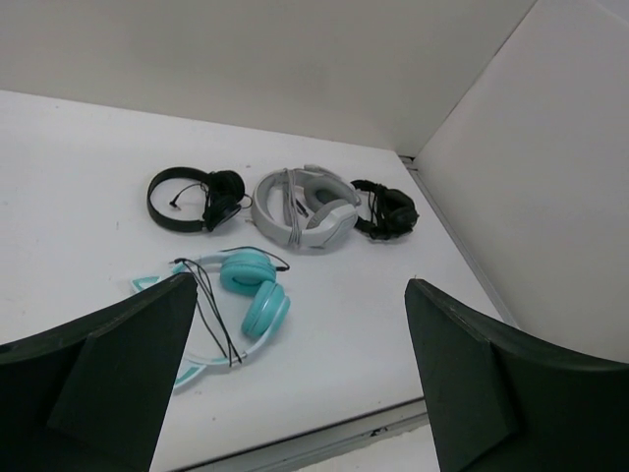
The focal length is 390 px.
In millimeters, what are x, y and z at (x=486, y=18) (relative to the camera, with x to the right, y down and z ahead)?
(410, -526, 907)

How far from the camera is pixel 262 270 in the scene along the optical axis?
59.9 cm

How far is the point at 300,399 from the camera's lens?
57.0 centimetres

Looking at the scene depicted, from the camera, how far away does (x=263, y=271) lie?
60.0cm

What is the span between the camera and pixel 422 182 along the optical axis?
1184mm

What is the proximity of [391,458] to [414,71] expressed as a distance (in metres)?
0.864

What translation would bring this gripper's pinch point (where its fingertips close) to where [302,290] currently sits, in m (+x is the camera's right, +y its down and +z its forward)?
(-0.016, 0.076, 0.552)

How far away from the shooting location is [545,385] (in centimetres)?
6.0

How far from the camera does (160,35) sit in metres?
0.719

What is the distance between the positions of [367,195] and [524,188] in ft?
1.267

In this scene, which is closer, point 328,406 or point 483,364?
point 483,364

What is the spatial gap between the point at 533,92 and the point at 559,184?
9.32 inches

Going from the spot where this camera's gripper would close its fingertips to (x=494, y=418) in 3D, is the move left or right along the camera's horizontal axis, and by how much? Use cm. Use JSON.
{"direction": "right", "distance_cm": 4.2}

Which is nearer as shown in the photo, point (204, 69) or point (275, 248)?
point (275, 248)

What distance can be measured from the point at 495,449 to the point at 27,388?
0.290ft

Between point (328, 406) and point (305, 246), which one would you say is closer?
point (328, 406)

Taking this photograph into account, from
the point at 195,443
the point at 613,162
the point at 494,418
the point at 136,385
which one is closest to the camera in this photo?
the point at 494,418

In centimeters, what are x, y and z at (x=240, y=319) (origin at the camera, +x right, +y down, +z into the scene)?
(-11.7, 12.6, 61.1)

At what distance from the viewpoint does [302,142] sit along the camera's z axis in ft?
3.323

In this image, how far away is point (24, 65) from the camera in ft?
2.259

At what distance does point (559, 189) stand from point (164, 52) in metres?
0.896

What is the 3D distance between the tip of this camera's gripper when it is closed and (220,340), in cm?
46.6

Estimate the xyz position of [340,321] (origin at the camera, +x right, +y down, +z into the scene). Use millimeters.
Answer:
(47, 146, 693)

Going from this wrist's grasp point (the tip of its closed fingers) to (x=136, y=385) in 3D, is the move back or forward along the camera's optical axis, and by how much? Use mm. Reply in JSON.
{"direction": "back", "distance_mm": 46}

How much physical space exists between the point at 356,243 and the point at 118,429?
2.511 feet

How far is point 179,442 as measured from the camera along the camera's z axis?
47.0cm

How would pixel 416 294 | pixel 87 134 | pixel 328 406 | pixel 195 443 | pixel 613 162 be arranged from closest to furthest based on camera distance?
pixel 416 294, pixel 195 443, pixel 328 406, pixel 87 134, pixel 613 162
